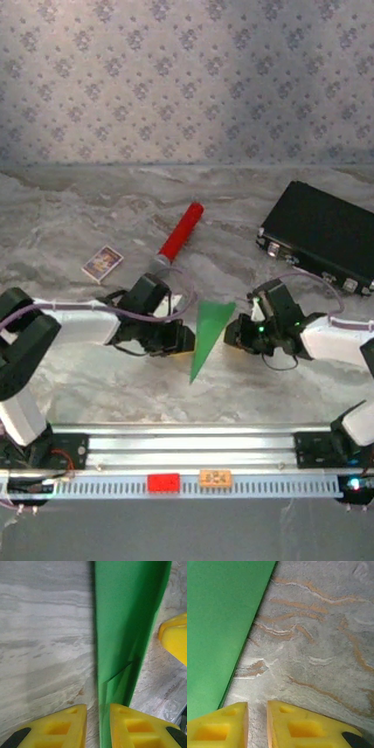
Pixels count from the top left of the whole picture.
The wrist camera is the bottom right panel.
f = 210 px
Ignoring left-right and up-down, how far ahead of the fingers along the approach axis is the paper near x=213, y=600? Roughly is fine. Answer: 3 centimetres
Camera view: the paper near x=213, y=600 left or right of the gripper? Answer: left
